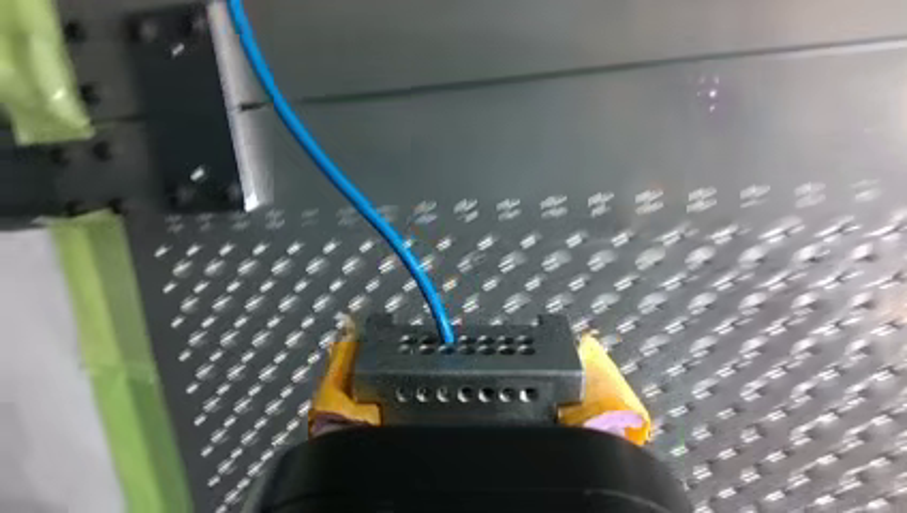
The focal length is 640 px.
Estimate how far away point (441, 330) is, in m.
0.122
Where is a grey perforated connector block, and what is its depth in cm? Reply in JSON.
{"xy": [495, 379], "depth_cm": 11.2}
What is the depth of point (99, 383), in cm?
38.4
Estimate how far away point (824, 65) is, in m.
0.239
